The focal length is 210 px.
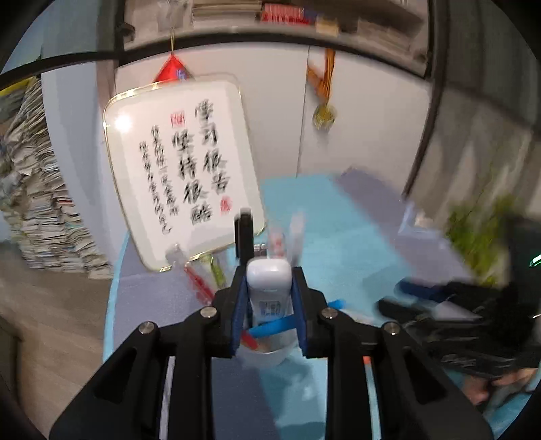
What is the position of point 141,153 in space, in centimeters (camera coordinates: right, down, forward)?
(-16.1, -8.3, 21.0)

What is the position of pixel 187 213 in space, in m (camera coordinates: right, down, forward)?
(-0.109, -0.010, 0.255)

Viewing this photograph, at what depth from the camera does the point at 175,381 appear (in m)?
0.04

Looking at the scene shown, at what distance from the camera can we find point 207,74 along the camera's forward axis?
403 mm

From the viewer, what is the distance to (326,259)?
0.28 meters

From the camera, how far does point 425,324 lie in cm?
10.5

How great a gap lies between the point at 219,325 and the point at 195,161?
224 mm

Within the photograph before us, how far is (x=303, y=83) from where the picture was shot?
0.47 meters

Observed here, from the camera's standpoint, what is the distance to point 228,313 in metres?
0.08

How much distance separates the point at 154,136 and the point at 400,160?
2.773 ft

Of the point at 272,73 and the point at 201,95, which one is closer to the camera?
the point at 201,95

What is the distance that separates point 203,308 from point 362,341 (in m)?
0.07

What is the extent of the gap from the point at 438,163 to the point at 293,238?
0.92 meters

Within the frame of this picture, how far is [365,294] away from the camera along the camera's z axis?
240 mm

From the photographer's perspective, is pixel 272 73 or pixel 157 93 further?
pixel 272 73

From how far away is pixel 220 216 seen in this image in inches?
10.98

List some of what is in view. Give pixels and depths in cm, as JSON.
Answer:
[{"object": "white eraser", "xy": [269, 285], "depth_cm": 10.7}]

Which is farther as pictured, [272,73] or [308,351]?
[272,73]
